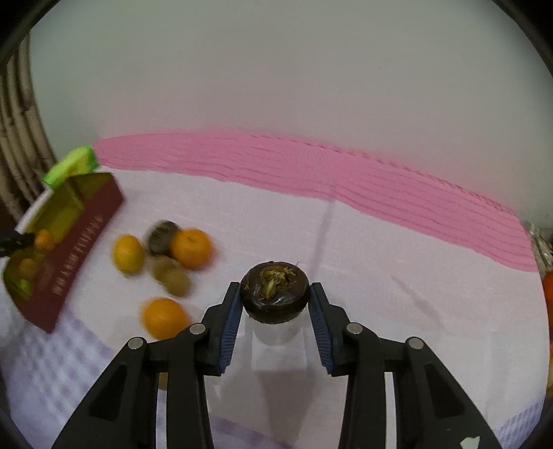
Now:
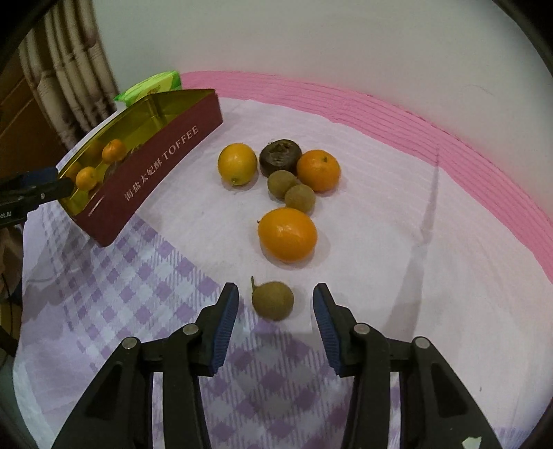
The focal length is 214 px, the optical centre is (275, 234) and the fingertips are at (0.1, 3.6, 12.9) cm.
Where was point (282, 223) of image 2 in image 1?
[155, 312]
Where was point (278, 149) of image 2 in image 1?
[156, 235]
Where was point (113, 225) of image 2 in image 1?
[52, 314]
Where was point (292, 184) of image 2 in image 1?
[167, 268]
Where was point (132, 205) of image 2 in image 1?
[61, 296]
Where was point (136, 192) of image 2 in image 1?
[61, 285]
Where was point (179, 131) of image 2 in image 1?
[86, 223]
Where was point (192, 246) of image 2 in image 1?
[104, 331]
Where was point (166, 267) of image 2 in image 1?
[91, 350]
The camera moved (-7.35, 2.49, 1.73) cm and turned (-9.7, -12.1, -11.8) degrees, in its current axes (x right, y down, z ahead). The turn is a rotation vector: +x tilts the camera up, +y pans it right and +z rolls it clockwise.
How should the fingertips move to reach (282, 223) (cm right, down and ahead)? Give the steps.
In image 1: (155, 312)
Lens distortion: too large to triangulate
Depth ≈ 13.6 cm
Right of the camera = (x - centre x) · depth / focal length = (282 - 275) · 13.6 / 214 = 0.4 cm
Down from the camera = (y - centre y) · depth / focal length = (223 - 234) · 13.6 / 214 = -0.7 cm
From the fingertips = (right, down, depth) - fingertips = (0.4, -0.7, 13.6) - (0.1, 3.6, 12.9) = (0.3, -4.3, 0.7) cm
Between the fingers? no
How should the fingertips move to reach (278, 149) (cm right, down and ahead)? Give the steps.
In image 1: (156, 235)
Lens distortion: too large to triangulate
Depth ≈ 18.7 cm
Right of the camera ≈ 0.3 cm
Down from the camera ≈ -7.8 cm
From the fingertips = (right, down, depth) - fingertips = (0.3, -7.8, 18.7) - (0.1, 3.6, 12.9) = (0.2, -11.4, 5.8) cm
Between the fingers? no
